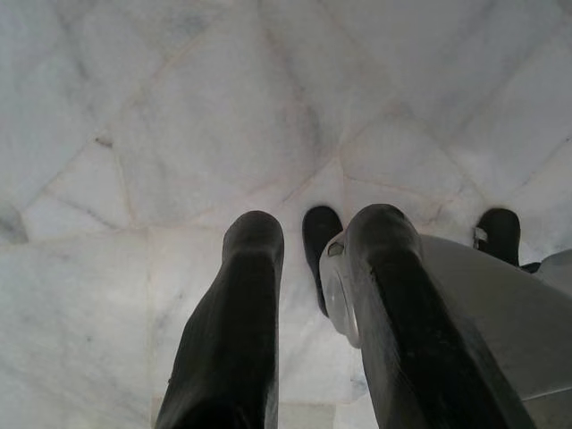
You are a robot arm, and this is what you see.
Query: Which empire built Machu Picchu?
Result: The Inca Empire
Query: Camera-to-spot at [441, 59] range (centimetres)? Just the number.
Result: 57.6
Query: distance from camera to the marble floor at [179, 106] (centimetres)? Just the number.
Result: 59.5
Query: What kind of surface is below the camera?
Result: It is a pale, marble-like floor with irregular seams and veins.
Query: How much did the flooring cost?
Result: Can't tell from the photo.
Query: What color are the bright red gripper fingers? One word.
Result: Black
